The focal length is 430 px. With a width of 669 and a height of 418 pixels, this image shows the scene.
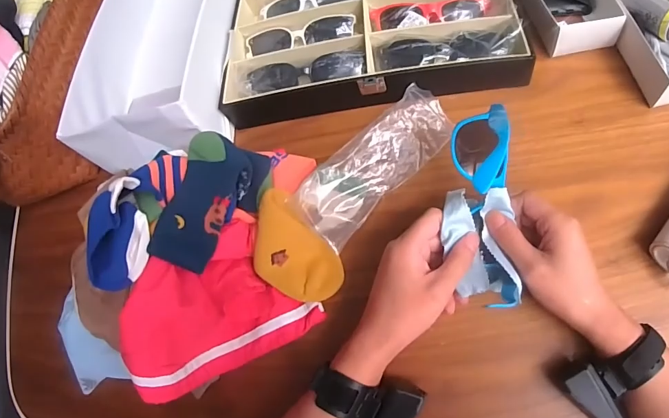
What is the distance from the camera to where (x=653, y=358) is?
0.814 feet

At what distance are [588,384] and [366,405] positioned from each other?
18.4cm

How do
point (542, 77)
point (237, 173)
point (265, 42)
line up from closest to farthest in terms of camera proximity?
point (237, 173), point (542, 77), point (265, 42)

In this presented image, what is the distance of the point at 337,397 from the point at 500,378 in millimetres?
145

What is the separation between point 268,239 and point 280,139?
13.2 centimetres

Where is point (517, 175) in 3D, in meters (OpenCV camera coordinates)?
(0.178, -0.032, 0.387)

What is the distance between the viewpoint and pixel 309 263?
15.70 inches

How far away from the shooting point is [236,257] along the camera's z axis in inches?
15.36

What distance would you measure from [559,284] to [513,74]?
22.5cm

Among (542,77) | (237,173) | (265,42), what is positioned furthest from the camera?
(265,42)

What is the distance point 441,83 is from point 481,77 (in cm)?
4.3

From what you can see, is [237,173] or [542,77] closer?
[237,173]

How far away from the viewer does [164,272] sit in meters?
0.355

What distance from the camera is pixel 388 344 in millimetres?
316

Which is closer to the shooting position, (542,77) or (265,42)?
(542,77)

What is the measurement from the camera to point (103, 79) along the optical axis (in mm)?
515

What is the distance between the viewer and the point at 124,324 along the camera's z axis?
33.6 centimetres

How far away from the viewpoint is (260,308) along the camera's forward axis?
40.3cm

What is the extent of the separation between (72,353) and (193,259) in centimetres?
23.2

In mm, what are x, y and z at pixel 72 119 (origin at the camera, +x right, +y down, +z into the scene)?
(-333, -103, 449)

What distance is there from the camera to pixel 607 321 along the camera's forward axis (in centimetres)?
27.1

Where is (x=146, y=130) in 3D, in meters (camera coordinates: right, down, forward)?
(-0.204, -0.080, 0.418)
